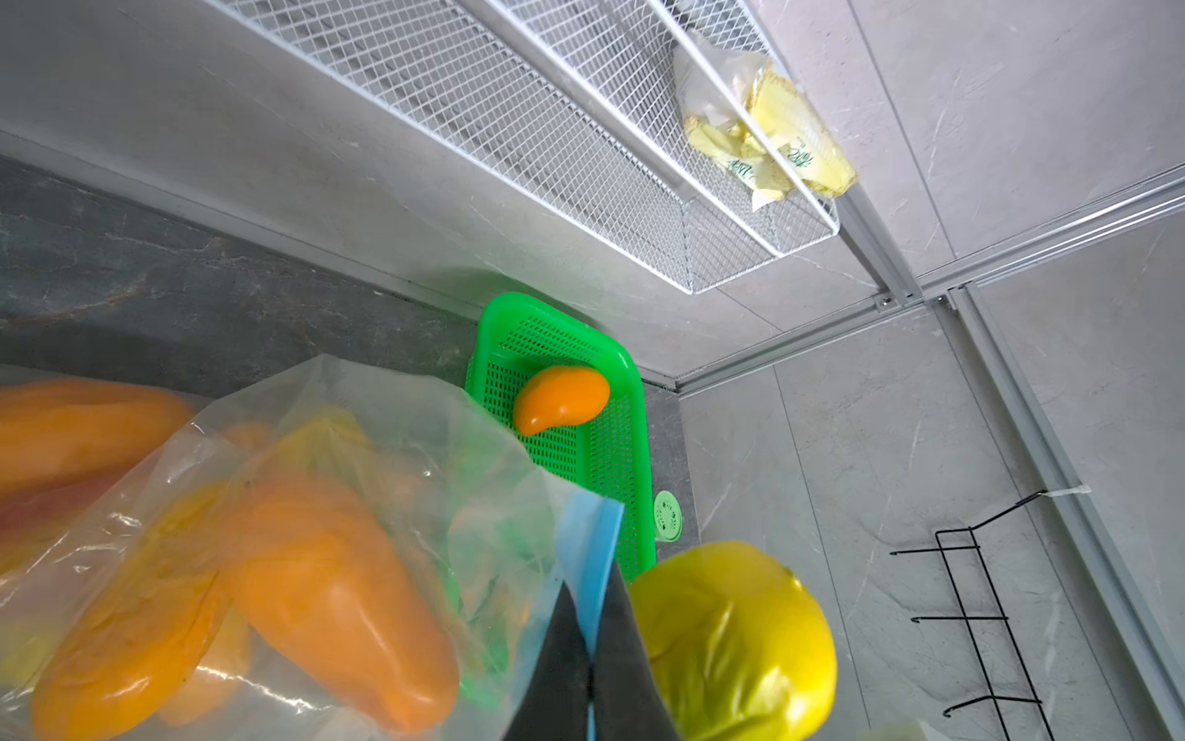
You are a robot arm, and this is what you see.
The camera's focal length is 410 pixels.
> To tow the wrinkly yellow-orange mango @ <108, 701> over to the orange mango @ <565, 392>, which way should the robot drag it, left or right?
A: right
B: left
A
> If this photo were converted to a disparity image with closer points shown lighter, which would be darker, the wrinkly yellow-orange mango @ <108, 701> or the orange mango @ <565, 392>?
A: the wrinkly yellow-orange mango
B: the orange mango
B
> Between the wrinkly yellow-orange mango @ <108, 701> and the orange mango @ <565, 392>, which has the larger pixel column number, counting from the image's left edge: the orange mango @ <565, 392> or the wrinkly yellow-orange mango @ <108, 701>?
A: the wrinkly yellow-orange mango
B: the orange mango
B
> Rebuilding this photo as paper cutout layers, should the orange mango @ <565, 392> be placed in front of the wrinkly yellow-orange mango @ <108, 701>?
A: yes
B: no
B
